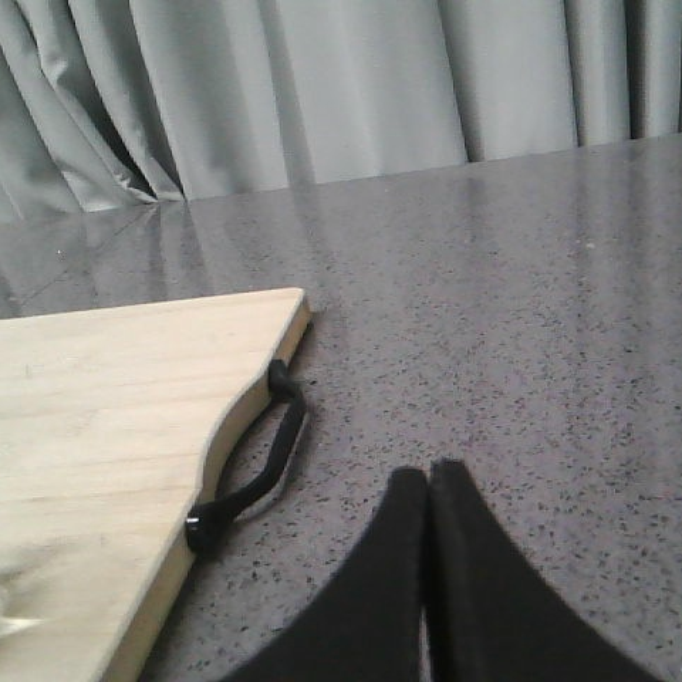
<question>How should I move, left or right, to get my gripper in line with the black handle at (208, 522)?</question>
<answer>left</answer>
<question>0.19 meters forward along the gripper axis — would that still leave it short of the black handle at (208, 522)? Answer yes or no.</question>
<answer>no</answer>
